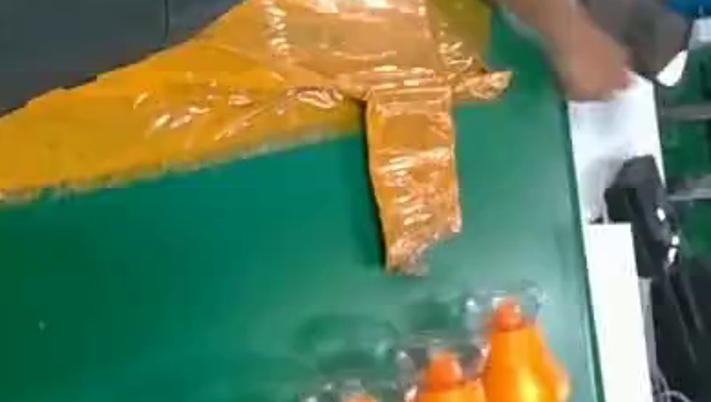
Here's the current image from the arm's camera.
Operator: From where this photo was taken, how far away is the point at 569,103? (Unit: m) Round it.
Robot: The point at 569,103 sits about 0.90 m away.
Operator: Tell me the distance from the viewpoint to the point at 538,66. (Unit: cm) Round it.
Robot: Estimated at 81 cm.
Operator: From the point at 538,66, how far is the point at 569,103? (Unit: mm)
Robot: I get 106 mm.
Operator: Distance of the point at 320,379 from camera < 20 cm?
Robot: No.
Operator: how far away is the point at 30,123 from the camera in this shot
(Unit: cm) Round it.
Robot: 30 cm from the camera.
